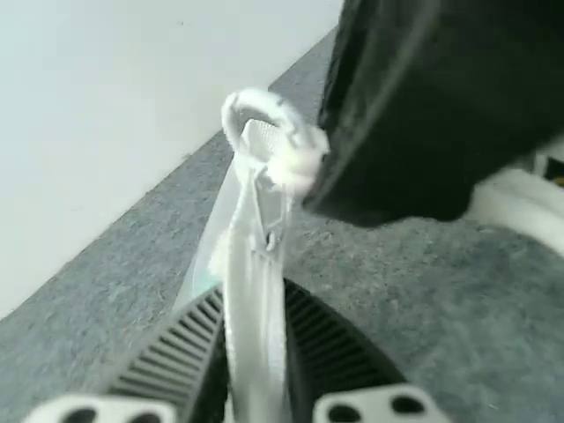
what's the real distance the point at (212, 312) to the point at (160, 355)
The direct distance between the point at (212, 312) and the point at (160, 355) works out to 1.8cm.
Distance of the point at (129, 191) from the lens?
Measured from the camera, the point at (129, 191) is 56.5cm away.
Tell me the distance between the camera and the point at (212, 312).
The distance from the camera to the point at (212, 312) comes out to 10.3cm.
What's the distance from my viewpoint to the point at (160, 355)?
The point at (160, 355) sits 8.8cm from the camera.
